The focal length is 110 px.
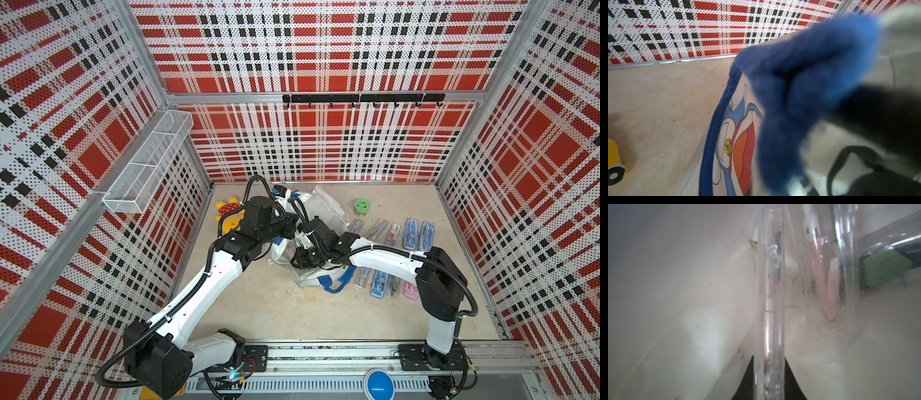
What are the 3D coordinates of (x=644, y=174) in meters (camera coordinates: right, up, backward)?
(-0.279, -0.169, -0.253)

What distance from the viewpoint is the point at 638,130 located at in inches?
11.43

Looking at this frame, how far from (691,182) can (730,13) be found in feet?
1.727

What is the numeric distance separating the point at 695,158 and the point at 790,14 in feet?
2.198

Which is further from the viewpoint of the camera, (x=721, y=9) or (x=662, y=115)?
(x=721, y=9)

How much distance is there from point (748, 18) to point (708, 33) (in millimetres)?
176

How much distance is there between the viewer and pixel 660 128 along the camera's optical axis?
306mm

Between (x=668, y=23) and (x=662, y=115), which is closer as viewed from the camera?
(x=662, y=115)

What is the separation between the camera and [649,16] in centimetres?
33.1

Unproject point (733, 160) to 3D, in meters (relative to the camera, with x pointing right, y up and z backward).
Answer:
(-0.031, -0.059, -0.108)

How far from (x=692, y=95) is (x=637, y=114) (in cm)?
14.1

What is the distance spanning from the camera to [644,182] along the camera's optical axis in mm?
247

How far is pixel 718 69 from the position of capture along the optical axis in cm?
46.6

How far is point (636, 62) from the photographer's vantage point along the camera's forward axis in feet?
1.319

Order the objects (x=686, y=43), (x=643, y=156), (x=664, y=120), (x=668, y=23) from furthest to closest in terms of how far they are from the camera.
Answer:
(x=686, y=43) > (x=668, y=23) > (x=664, y=120) > (x=643, y=156)

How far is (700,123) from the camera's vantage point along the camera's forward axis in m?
0.341

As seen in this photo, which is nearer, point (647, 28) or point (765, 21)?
point (647, 28)

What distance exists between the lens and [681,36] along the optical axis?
16.25 inches

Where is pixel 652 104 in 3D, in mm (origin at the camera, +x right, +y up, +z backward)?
(-343, -22, -331)

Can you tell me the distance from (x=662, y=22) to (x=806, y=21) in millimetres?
649

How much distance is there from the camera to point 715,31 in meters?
0.457

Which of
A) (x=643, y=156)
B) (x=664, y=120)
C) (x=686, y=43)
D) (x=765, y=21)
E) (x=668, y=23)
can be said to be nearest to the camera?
(x=643, y=156)

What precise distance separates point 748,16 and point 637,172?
573 millimetres
